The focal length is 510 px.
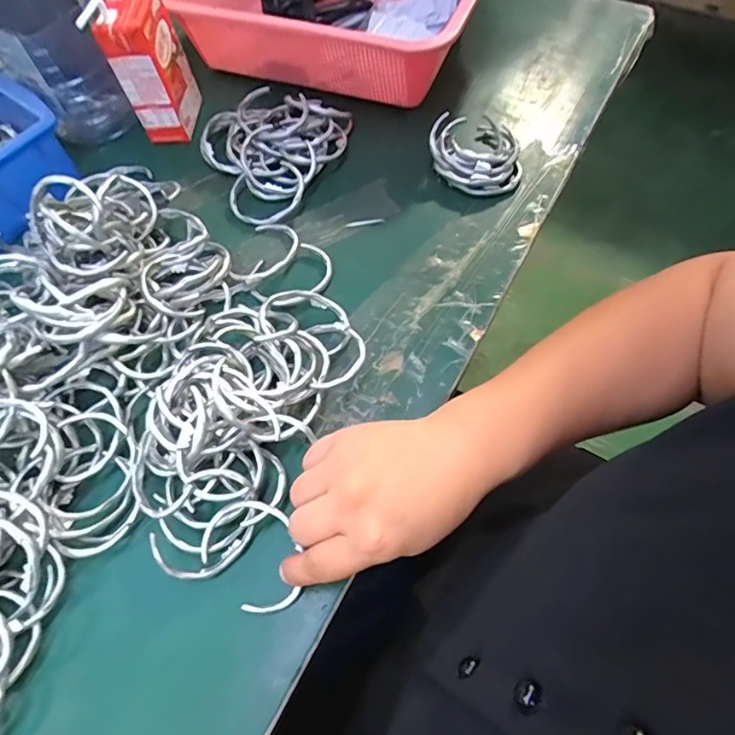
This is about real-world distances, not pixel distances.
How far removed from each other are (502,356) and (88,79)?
2.932ft

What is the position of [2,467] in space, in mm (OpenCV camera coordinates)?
(-233, 64, 323)

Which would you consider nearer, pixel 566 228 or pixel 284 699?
pixel 284 699

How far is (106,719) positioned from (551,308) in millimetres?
1086

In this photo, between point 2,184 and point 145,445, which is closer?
point 145,445

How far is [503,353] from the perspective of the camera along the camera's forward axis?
44.48 inches

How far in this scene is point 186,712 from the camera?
0.930ft

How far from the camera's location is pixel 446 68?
508mm

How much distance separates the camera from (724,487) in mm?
184

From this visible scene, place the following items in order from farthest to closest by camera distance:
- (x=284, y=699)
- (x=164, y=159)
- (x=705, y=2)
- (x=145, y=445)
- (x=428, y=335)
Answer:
(x=705, y=2), (x=164, y=159), (x=428, y=335), (x=145, y=445), (x=284, y=699)

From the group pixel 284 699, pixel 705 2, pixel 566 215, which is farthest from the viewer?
pixel 705 2

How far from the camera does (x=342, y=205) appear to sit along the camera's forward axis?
443mm

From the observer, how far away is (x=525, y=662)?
201 mm

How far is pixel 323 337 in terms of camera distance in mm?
384

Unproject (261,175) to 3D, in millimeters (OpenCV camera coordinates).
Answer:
(-93, -168, 447)

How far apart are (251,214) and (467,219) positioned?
0.626 feet

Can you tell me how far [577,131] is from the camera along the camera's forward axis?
0.460 metres

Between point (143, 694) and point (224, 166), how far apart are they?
40.8cm

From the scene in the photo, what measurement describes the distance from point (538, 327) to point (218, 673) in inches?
41.26

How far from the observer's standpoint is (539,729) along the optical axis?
0.583 ft

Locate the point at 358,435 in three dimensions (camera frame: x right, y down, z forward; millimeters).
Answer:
(-5, 38, 282)

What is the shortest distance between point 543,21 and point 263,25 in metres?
0.287
